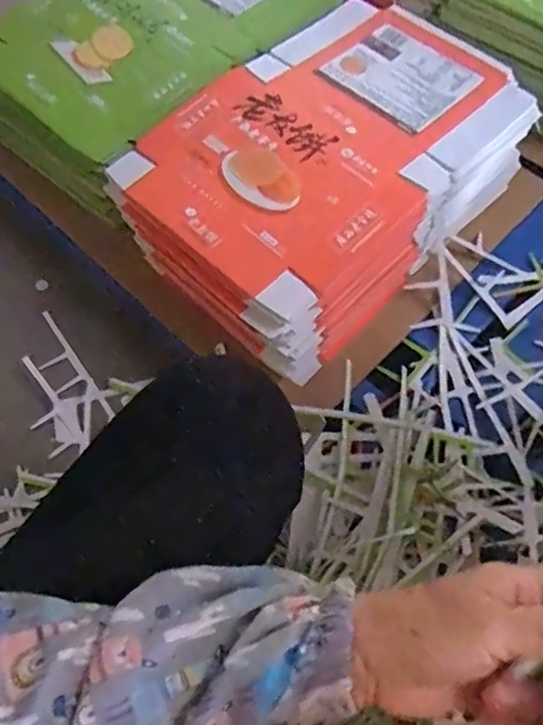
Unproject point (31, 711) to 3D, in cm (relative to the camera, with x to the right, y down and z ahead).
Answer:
(-10.6, 15.4, 27.8)

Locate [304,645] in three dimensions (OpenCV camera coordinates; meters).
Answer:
(0.016, 0.136, 0.300)

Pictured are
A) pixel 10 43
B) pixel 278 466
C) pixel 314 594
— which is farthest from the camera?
pixel 10 43

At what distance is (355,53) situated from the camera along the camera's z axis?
0.772m

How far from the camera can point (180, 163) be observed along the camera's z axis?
69.3 centimetres

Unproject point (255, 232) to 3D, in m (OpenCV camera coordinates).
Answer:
(-0.017, -0.136, 0.642)

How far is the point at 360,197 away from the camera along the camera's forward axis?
65.2 cm

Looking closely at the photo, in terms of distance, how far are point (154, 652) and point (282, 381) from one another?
0.458 meters

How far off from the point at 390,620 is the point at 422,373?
1.613 feet

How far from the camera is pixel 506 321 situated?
0.792 metres

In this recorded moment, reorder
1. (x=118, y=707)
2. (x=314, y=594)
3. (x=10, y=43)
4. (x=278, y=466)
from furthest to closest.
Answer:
(x=10, y=43) → (x=278, y=466) → (x=314, y=594) → (x=118, y=707)

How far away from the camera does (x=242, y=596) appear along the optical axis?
0.316 meters

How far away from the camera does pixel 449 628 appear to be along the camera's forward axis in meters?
0.293

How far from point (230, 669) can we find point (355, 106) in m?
0.631

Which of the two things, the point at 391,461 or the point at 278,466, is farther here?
the point at 391,461

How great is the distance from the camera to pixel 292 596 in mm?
316

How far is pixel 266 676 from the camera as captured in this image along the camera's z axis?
0.968 feet

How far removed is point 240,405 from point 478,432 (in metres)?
0.372

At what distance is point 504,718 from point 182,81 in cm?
72.0

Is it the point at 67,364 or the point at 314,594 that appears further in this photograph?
the point at 67,364

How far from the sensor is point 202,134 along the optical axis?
69.9 cm

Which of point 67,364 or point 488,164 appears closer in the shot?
point 488,164

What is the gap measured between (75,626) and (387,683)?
0.157 meters
